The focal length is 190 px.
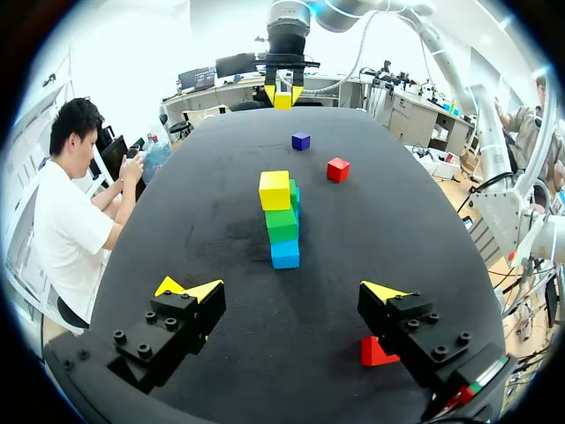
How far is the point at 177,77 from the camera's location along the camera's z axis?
193.6 centimetres

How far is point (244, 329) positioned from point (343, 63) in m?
3.163

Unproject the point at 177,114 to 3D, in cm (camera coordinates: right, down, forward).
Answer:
(-186.1, -166.0, 227.5)

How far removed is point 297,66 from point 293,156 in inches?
7.83

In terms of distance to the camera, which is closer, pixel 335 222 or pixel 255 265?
pixel 255 265

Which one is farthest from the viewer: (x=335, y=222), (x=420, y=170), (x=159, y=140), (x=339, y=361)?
(x=159, y=140)

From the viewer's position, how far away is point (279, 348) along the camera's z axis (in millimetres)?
156

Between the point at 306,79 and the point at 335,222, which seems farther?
the point at 306,79

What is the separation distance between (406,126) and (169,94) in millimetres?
3333

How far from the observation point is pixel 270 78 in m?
0.281

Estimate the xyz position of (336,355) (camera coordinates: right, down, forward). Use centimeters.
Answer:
(4.7, 14.3, 14.7)

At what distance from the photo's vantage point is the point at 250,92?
2421mm

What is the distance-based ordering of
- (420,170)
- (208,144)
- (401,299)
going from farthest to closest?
(208,144), (420,170), (401,299)

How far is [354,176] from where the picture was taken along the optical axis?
342mm

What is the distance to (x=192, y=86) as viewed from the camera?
2045mm

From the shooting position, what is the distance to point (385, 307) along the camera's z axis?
6.8cm

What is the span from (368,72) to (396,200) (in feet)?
8.172

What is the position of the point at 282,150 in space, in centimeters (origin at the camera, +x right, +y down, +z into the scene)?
(-2.1, -15.2, 41.2)

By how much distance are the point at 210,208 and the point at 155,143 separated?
193.7 cm

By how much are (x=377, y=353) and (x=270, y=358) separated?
0.105 m

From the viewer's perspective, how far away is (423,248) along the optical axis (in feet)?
0.742

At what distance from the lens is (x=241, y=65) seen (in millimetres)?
2036

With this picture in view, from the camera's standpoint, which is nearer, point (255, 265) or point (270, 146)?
point (255, 265)
